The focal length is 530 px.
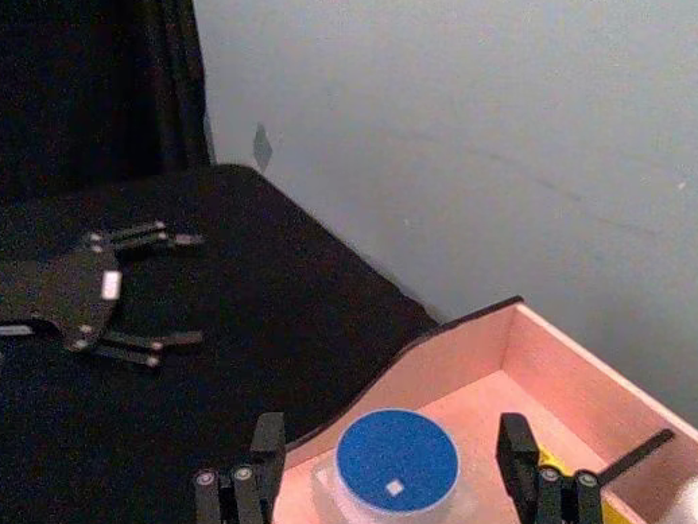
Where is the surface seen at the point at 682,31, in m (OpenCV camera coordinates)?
(0.173, -0.120, 0.267)

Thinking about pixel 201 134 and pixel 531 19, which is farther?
pixel 201 134

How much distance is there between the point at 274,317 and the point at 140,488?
0.202m

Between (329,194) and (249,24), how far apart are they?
0.253m

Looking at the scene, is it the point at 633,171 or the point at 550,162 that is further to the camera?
the point at 550,162

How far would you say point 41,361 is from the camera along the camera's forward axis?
1.543 ft

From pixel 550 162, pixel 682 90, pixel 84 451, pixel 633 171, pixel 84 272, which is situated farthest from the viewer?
pixel 84 451

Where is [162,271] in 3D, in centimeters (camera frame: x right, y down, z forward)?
(-20.6, 1.0, 59.3)

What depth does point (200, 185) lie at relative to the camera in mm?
785

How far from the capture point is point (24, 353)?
47.8cm

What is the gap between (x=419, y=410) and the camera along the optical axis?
31.9 cm

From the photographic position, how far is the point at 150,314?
52.8cm

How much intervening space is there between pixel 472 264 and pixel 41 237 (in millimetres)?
523

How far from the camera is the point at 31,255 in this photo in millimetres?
628

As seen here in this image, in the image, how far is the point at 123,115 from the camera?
871 mm

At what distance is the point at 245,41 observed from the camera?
723 millimetres

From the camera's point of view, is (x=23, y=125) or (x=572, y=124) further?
(x=23, y=125)

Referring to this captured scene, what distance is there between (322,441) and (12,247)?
537 mm

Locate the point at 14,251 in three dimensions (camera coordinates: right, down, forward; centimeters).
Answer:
(-39.4, -1.3, 63.4)

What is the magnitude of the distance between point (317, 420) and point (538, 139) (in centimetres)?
26.8

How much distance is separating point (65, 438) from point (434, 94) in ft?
1.297

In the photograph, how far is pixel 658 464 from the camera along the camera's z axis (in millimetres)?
246

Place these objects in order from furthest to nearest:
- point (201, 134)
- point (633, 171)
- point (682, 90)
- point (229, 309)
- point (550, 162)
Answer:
point (201, 134) → point (229, 309) → point (550, 162) → point (633, 171) → point (682, 90)
